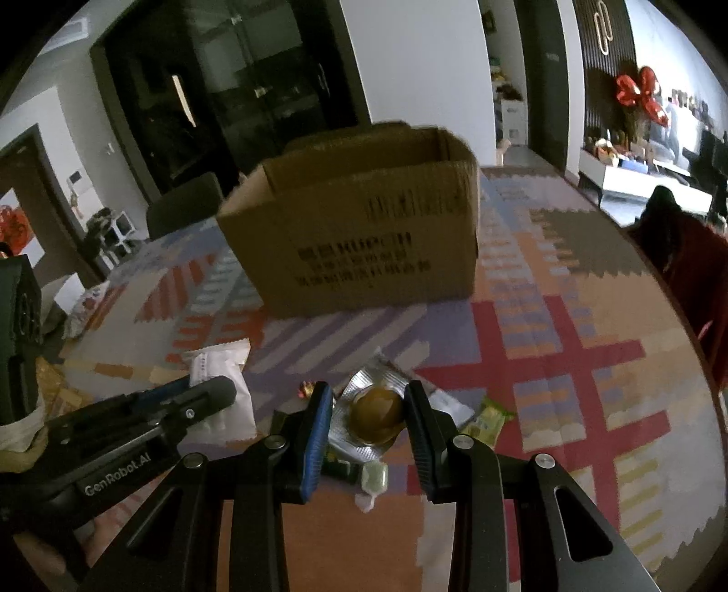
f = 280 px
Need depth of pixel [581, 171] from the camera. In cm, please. 163.1
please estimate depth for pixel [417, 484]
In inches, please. 7.1
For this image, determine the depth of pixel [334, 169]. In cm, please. 31.9
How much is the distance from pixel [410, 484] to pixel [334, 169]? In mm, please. 347
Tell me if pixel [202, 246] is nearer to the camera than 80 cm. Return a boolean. True
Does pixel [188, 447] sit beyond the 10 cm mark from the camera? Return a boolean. True
